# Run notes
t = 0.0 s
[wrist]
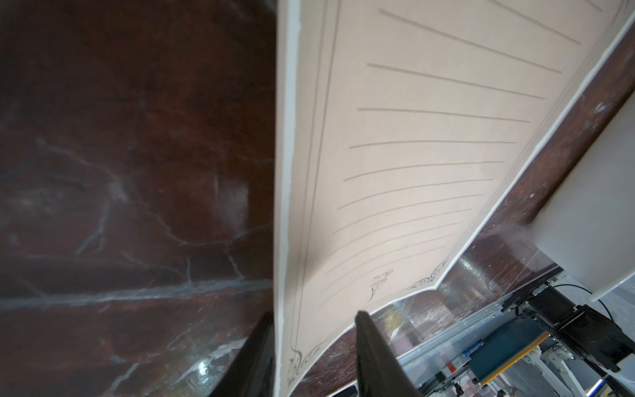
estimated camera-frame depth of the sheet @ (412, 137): 3.6in
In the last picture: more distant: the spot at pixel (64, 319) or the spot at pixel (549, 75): The spot at pixel (549, 75)
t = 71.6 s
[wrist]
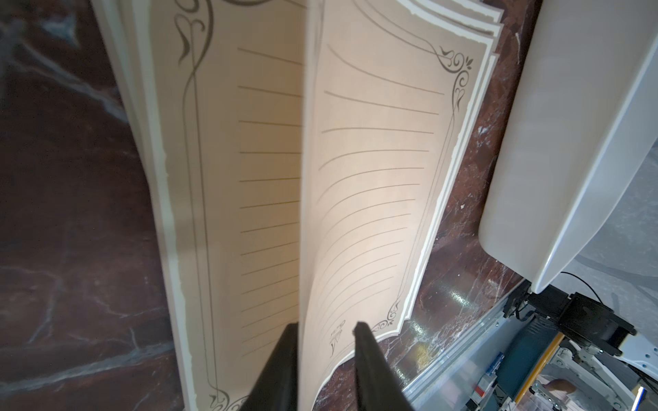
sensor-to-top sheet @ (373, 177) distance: 5.9in
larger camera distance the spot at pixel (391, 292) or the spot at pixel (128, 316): The spot at pixel (391, 292)
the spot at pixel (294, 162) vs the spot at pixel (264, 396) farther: The spot at pixel (294, 162)
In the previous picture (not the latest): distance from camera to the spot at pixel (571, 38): 3.9in
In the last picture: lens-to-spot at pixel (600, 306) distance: 18.0in
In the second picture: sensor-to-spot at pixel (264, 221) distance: 4.7in
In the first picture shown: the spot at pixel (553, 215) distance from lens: 8.2in
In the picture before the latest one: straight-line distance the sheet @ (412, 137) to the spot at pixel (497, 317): 28.5in
